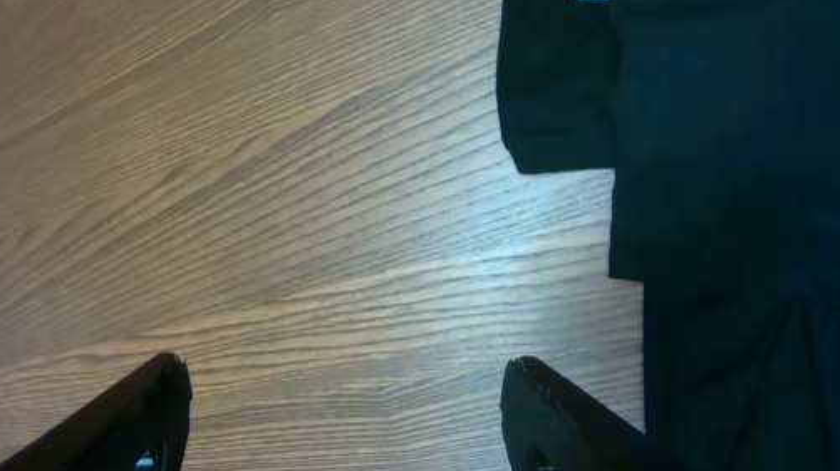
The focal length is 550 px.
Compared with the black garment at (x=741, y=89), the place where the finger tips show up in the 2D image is lower.
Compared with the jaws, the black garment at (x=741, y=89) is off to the right.
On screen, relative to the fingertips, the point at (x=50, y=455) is lower.
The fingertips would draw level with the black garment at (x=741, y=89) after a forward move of 19 centimetres.
